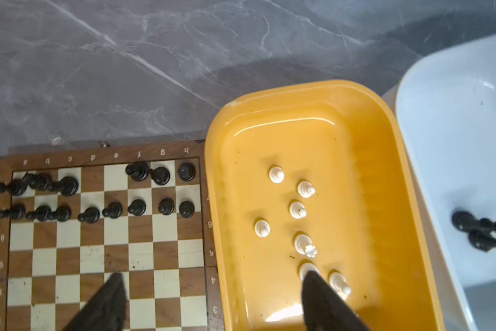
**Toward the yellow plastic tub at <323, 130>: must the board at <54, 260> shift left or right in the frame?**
right

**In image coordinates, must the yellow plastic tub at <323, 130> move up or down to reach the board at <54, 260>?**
down

